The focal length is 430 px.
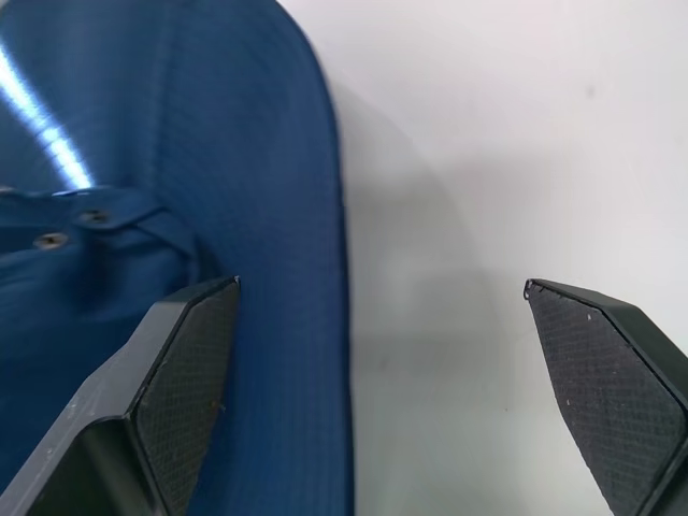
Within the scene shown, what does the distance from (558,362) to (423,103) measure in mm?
107

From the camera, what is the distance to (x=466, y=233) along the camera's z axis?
14.4 cm

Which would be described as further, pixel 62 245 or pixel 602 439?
pixel 62 245

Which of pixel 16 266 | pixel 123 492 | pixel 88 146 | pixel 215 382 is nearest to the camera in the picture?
pixel 123 492

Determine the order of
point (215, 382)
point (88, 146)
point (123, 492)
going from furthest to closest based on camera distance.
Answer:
point (88, 146), point (215, 382), point (123, 492)

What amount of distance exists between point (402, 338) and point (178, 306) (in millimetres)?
83

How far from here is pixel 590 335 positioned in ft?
0.26

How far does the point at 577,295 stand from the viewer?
0.09 m

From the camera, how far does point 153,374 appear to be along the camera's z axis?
63 mm

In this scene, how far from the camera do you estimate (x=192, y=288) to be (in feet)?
0.30

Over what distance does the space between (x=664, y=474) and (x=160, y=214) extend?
0.501ft

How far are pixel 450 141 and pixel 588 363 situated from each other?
0.10 metres

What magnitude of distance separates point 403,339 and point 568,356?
60mm

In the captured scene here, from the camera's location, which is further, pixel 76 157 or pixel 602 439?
pixel 76 157

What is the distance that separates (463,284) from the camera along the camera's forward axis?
13.9 centimetres

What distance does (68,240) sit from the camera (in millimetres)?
134

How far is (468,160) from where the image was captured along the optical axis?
5.87 inches

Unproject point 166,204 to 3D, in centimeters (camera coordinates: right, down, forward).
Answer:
(-7.1, -2.2, 16.8)

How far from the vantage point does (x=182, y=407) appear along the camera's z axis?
7.0cm

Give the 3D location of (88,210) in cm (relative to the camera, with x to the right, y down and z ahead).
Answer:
(-8.7, -1.7, 14.3)

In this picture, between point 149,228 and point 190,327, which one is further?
point 149,228

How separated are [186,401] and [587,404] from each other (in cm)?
7.4

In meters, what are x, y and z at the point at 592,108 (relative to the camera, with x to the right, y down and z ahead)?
(0.080, -0.049, 0.135)
